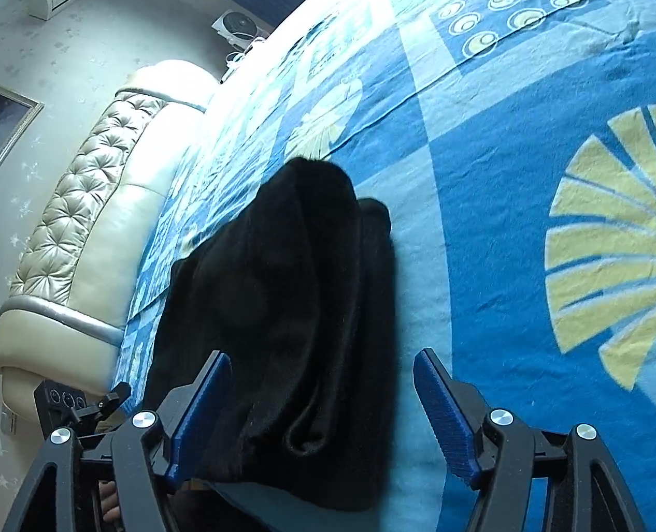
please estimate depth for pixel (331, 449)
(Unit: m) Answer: ~0.138 meters
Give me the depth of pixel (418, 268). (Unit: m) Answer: ~0.168 meters
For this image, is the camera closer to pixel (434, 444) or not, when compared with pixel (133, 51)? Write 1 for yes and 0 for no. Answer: 1
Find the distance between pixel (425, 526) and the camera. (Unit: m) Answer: ~0.101 meters
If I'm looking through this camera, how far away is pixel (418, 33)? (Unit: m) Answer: ~0.256 meters
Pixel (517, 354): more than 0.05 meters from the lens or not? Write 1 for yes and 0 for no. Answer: 1
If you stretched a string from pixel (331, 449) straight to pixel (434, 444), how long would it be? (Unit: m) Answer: ~0.050 meters
